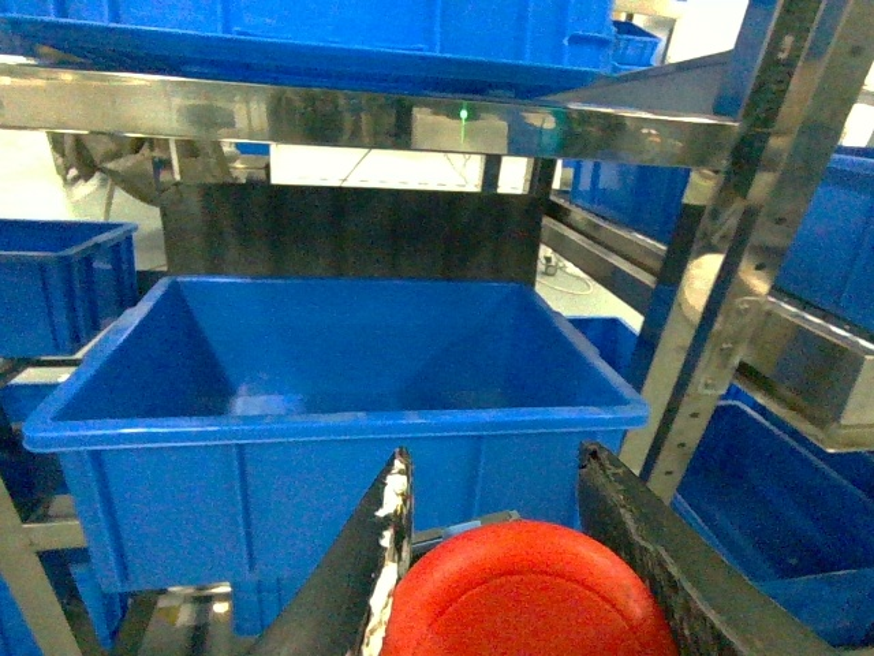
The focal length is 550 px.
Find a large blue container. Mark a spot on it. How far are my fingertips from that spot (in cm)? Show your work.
Where the fingertips would meet: at (497, 464), depth ≈ 10.0 cm
Large blue container: at (283, 386), depth ≈ 73.3 cm
Ahead = object depth - fingertip depth = 73.3 - 10.0 = 63.3 cm
Right of the fingertips ≈ -23.1 cm
Down from the fingertips ≈ 3.9 cm
Distance = √(ahead² + right² + down²) = √(63.3² + (-23.1)² + 3.9²) = 67.5 cm
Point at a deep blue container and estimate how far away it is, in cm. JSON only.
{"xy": [68, 274], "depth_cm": 82.0}
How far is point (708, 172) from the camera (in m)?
0.48
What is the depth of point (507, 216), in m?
0.73
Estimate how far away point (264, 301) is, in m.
0.69
